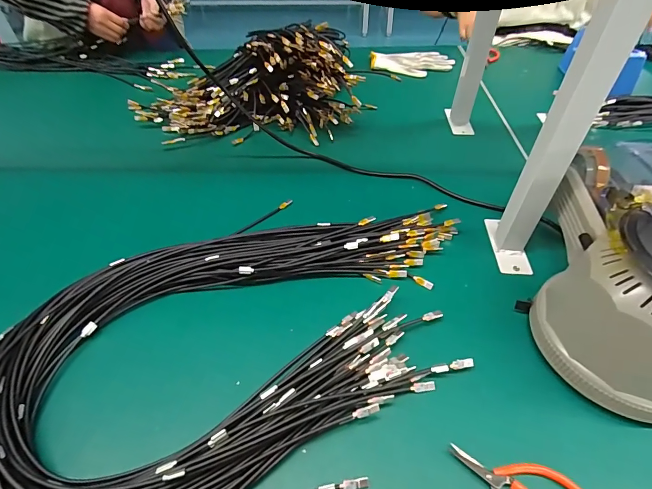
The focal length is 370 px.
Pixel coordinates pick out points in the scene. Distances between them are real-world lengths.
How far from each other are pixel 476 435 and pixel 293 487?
0.17 meters

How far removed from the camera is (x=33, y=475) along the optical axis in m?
0.29

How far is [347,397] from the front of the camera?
34.8cm

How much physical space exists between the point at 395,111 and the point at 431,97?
0.10 meters

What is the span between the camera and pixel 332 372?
0.36 meters

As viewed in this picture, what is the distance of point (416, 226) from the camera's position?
485 millimetres

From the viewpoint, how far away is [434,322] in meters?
0.41

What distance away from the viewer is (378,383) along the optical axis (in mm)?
353

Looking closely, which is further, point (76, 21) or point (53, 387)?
point (76, 21)

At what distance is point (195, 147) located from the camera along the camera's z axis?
70.6cm

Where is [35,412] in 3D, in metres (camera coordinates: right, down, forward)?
(-0.278, 0.161, 0.357)

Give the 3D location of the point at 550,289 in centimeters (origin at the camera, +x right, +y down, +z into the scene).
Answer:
(23.8, 4.8, 39.7)

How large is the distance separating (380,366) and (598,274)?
20.9 centimetres

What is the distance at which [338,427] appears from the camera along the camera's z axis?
34.2 centimetres

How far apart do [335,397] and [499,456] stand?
149mm

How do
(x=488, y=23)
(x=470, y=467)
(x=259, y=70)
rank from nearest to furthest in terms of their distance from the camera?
(x=470, y=467), (x=488, y=23), (x=259, y=70)

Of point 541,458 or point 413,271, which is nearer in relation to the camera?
point 541,458

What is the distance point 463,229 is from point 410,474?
31.9 centimetres

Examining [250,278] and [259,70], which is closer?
[250,278]

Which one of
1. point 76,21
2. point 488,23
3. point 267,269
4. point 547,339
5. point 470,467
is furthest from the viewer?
point 76,21

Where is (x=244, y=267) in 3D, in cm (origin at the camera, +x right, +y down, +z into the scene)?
(-9.6, 2.7, 44.2)

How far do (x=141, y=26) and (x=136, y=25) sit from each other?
0.146ft

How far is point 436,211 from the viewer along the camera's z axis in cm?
54.1
